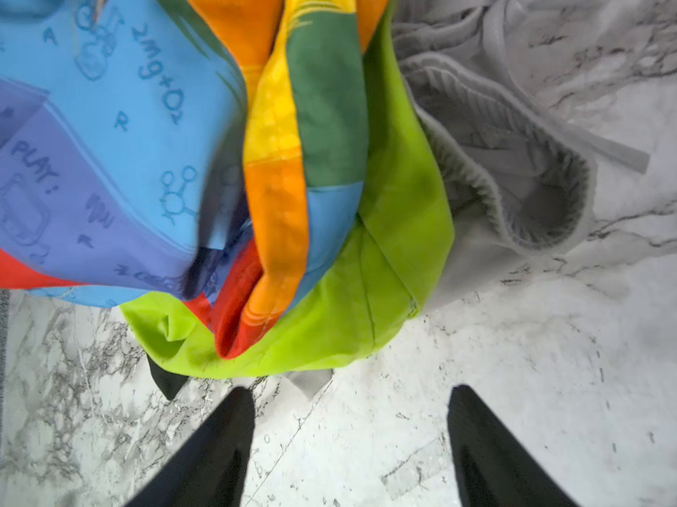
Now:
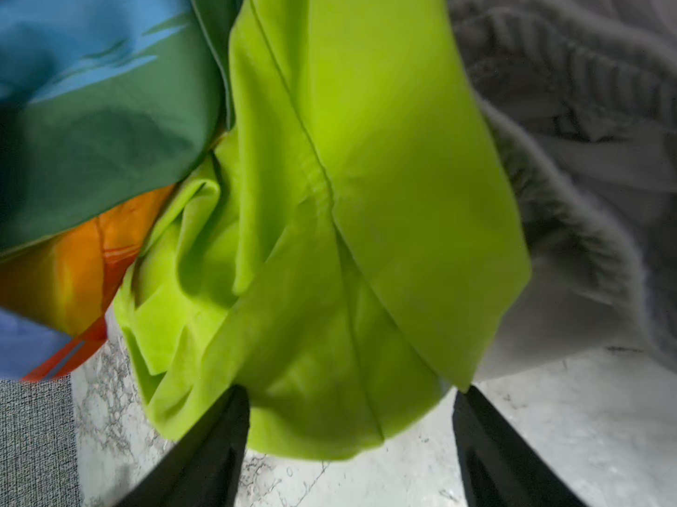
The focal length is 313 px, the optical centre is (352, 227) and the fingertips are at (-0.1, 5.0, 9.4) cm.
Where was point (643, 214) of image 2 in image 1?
[520, 192]
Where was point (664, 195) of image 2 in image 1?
[530, 179]
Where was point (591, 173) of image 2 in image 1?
[492, 167]
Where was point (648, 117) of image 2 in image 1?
[508, 129]
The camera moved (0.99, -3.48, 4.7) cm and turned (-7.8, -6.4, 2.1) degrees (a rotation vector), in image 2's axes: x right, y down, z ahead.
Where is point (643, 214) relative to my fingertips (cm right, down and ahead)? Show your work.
Match in image 1: (520, 192)
Lens distortion: small
With the camera's turn undone = (520, 192) rotated by (7.8, 6.4, -2.1) degrees = (571, 136)
Shift in y = 136 - 214 = -78 px
Pixels from centre = 136 - 227 = -91 px
Depth = (focal length * move down - pixels from centre * move ahead) / shift = (313 * (-3.48) - (-91) * 4.7) / (-78) = (-1089.24 - (-427.7)) / (-78) = -661.54 / (-78) = 8.5 cm
Right of the camera = (x - centre x) * depth / focal length = (643 - 352) * 8.5 / 313 = 7.9 cm
Down from the camera = (y - centre y) * depth / focal length = (214 - 227) * 8.5 / 313 = -0.4 cm
From the fingertips = (right, down, depth) - fingertips = (7.9, -0.4, 8.5) - (-0.1, 5.0, 9.4) = (8.0, -5.4, -0.9) cm
Would closing now pinch that exact spot? no
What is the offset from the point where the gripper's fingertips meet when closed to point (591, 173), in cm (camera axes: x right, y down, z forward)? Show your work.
Match in image 1: (492, 167)
Lens distortion: small
With the camera's turn undone = (492, 167) rotated by (7.8, 6.4, -2.1) degrees = (540, 110)
Shift in y = 110 - 173 = -63 px
Pixels from centre = 110 - 227 = -117 px
Depth = (focal length * move down - pixels from centre * move ahead) / shift = (313 * (-3.48) - (-117) * 4.7) / (-63) = (-1089.24 - (-549.9)) / (-63) = -539.34 / (-63) = 8.6 cm
Right of the camera = (x - centre x) * depth / focal length = (591 - 352) * 8.6 / 313 = 6.6 cm
Down from the camera = (y - centre y) * depth / focal length = (173 - 227) * 8.6 / 313 = -1.5 cm
From the fingertips = (right, down, depth) - fingertips = (6.6, -1.5, 8.6) - (-0.1, 5.0, 9.4) = (6.7, -6.5, -0.8) cm
Would closing now pinch that exact spot? no
